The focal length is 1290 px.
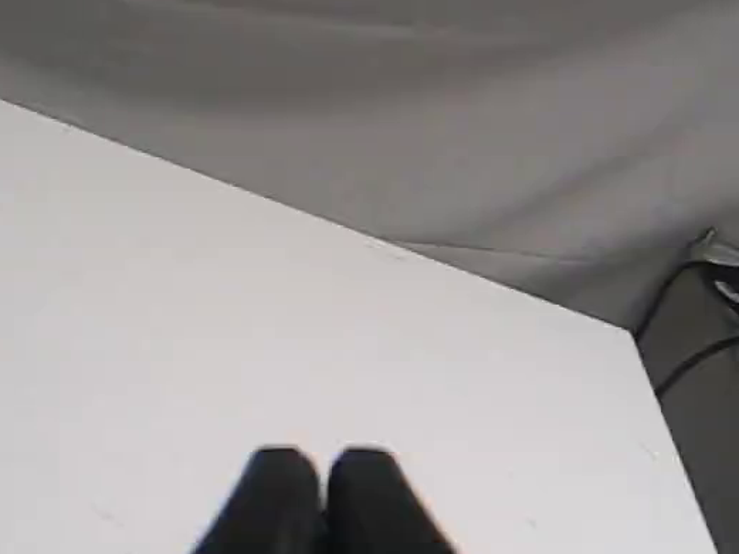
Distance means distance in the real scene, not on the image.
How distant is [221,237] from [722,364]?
1.565ft

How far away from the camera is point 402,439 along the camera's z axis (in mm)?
539

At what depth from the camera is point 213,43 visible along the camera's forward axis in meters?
0.767

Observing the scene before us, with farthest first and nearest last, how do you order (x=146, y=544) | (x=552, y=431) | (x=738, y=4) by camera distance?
(x=738, y=4) → (x=552, y=431) → (x=146, y=544)

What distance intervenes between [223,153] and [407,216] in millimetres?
154

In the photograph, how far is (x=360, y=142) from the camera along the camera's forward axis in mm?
857

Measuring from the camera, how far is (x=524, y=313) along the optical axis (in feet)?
2.267

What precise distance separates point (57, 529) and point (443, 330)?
26.6 centimetres

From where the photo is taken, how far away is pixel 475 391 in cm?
60.0

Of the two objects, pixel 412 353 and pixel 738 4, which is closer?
pixel 412 353

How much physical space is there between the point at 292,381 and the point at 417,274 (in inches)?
6.16

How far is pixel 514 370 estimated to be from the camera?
631 millimetres

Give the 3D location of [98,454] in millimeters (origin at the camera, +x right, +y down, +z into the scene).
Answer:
(-95, 62, 452)

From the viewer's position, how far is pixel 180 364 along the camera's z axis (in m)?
0.520

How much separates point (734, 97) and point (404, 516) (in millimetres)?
846

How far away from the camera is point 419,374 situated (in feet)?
1.937

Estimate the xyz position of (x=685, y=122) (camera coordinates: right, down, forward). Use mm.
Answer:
(221, -108, 909)

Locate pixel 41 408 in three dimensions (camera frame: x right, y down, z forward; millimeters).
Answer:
(-117, 47, 461)

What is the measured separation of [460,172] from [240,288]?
339 millimetres

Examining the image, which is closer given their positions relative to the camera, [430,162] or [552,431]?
[552,431]

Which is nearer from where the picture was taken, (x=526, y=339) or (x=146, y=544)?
(x=146, y=544)

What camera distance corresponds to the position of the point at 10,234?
55.2 cm

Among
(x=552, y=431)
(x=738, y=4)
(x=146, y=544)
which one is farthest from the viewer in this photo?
(x=738, y=4)
